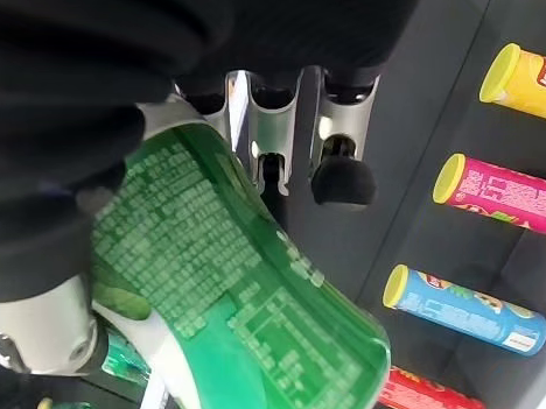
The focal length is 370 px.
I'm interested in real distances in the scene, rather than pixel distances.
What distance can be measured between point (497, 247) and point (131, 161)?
0.72m

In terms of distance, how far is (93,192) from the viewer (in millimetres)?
62

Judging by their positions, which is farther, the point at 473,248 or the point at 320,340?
the point at 473,248

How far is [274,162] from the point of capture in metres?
0.15

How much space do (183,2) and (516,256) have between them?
29.40 inches

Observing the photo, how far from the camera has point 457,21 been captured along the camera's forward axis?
60.6 cm

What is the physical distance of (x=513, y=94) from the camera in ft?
1.50

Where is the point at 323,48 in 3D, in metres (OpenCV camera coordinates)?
(0.010, -0.031, 0.077)

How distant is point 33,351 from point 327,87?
0.352 ft

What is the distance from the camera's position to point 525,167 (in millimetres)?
633

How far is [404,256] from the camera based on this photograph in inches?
27.76

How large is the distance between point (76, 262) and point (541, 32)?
73.0 centimetres

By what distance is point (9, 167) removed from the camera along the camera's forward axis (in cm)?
4.7

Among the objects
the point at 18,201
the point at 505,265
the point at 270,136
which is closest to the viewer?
the point at 18,201

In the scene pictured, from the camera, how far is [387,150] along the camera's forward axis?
0.67m

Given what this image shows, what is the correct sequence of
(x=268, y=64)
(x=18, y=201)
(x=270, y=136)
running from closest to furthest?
(x=18, y=201) < (x=268, y=64) < (x=270, y=136)

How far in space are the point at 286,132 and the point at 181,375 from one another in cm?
9.7

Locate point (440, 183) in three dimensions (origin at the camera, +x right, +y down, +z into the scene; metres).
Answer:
(0.225, -0.027, 0.519)

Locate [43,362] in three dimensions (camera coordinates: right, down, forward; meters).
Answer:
(-0.053, 0.037, 0.079)

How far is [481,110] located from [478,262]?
10.33 inches

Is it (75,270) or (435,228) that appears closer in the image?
(75,270)

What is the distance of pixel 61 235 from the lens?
0.06 m
